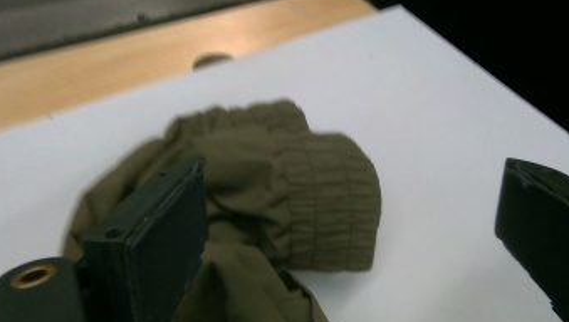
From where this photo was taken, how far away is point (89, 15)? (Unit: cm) 130.3 centimetres
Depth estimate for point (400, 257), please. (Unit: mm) 245 millimetres
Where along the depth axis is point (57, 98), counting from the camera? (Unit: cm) 31.2 centimetres
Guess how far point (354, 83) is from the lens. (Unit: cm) 34.9 centimetres
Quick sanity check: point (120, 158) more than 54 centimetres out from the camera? nope
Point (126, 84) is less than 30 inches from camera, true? yep
